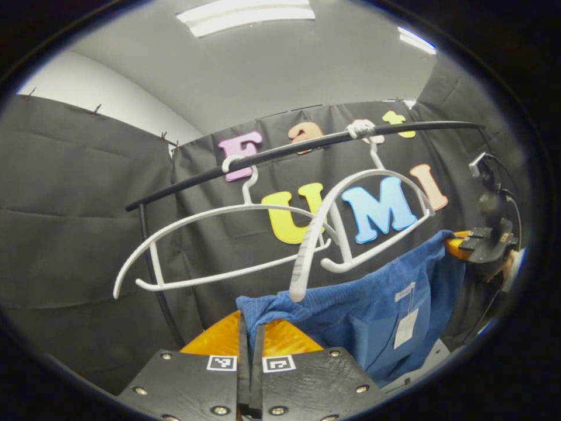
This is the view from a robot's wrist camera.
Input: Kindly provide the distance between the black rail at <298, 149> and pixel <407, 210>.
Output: 31.8 in
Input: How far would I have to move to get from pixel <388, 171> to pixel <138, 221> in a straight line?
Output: 37.8 in
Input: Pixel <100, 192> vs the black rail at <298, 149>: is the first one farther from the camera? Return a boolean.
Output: true
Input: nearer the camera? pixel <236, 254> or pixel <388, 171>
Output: pixel <388, 171>
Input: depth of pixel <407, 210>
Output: 30.8 in
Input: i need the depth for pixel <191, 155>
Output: 42.3 in
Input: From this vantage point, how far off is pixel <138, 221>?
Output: 27.7 in
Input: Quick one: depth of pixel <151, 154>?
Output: 36.1 in
